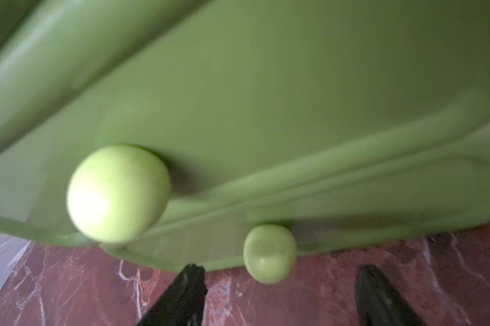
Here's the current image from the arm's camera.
Lateral offset, tool tip to the pale green knob @ (119, 186) in centimeters? Reply in plain English. The lateral move that lines the hand up with the pale green knob @ (119, 186) is 3.8 cm to the left.
In the wrist image, what vertical offset does the pale green knob @ (119, 186) have from the end effector's pointing axis in centimeters? Reply in plain English. The vertical component of the pale green knob @ (119, 186)'s offset from the gripper axis, in the wrist image, is 4.7 cm up.
